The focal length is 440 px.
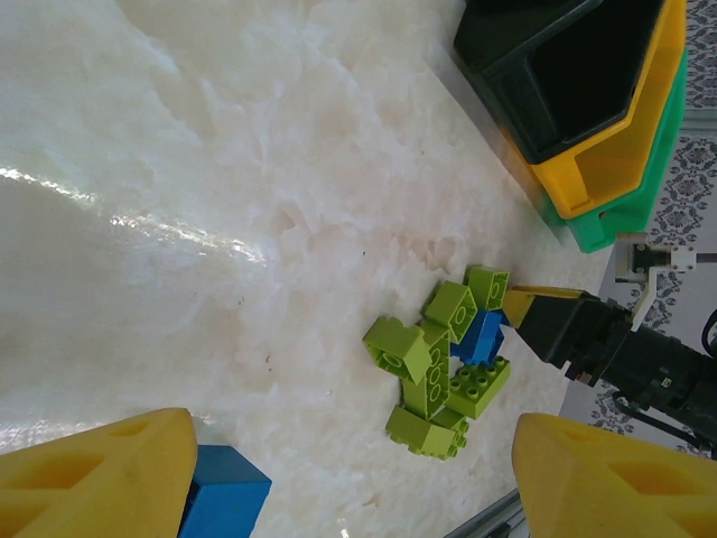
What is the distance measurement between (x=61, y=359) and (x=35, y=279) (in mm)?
28

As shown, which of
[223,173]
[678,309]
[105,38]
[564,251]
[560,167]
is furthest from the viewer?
[678,309]

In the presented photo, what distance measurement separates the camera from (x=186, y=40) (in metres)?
0.149

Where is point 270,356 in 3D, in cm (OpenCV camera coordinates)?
(-3.9, 4.1, 21.5)

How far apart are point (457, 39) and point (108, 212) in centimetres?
22.0

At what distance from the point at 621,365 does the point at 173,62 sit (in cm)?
36.9

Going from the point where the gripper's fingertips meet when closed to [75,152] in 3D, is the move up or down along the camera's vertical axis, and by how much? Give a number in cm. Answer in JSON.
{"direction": "up", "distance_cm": 7.1}

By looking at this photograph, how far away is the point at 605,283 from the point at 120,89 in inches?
35.53

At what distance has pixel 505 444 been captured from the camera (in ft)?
1.842

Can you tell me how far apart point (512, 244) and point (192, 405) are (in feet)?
1.067

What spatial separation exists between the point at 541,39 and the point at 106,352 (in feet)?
0.809

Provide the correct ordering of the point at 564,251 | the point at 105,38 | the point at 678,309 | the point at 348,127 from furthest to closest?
the point at 678,309 > the point at 564,251 > the point at 348,127 > the point at 105,38

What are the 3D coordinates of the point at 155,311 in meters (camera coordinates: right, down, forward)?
(-0.073, 0.014, 0.164)

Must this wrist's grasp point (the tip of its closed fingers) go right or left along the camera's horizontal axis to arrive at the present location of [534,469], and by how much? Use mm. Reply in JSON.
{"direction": "right", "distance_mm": 35}

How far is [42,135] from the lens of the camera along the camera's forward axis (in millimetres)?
125

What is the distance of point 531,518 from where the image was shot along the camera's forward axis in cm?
8.6

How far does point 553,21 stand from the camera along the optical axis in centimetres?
21.7

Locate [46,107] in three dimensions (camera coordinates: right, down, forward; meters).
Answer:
(-0.087, -0.047, 0.124)

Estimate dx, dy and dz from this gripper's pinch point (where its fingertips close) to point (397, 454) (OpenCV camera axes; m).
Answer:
(0.035, 0.107, 0.247)

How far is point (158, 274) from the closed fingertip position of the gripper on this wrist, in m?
0.104

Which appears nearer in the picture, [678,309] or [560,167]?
[560,167]

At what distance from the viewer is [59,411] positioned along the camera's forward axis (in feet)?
0.483

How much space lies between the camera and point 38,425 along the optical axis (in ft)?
0.470

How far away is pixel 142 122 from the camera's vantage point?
5.69 inches

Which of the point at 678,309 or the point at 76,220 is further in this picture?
the point at 678,309

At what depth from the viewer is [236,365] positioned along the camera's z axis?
200 millimetres

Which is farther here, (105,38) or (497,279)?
(497,279)
